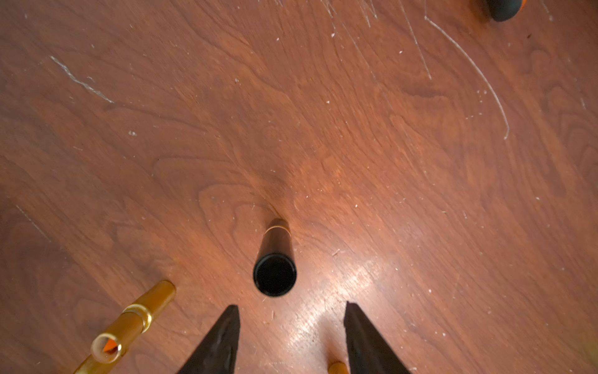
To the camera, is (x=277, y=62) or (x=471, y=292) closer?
(x=277, y=62)

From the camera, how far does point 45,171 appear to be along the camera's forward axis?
6.51 inches

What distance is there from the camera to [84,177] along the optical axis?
0.167m

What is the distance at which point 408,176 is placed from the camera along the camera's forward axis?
177 mm

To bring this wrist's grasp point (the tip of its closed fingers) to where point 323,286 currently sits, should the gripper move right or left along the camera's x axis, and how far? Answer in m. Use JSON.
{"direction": "right", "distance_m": 0.025}

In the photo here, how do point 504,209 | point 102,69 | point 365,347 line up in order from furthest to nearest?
point 504,209
point 102,69
point 365,347

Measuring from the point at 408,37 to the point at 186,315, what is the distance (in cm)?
28.1

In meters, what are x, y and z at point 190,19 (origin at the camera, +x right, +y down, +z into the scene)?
(-0.079, -0.124, 0.159)

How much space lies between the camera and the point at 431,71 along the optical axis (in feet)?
0.557

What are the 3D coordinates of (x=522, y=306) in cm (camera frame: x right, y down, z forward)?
(21.0, 9.7, 19.2)

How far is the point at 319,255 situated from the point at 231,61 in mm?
162

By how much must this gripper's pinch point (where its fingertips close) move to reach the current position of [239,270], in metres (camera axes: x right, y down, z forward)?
(-0.046, 0.011, 0.082)

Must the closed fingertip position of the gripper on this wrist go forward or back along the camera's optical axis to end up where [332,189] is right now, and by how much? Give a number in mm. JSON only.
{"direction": "forward", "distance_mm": 79}

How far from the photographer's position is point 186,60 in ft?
0.531

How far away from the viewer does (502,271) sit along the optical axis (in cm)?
18.9

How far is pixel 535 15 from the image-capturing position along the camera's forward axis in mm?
169

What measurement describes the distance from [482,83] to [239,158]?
0.209 meters

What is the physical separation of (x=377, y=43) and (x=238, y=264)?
0.202 meters

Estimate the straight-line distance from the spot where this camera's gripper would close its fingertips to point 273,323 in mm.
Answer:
105

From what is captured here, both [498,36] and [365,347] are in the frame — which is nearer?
[365,347]

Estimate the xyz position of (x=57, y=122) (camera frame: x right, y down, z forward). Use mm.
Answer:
(-184, -52, 163)

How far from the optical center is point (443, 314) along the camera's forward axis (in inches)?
7.45

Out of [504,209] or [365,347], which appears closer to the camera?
[365,347]

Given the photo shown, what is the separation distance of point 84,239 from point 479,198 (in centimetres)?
33.3

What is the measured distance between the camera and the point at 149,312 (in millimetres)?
143

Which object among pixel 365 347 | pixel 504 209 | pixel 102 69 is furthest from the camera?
pixel 504 209

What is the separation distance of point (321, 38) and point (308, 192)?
114 mm
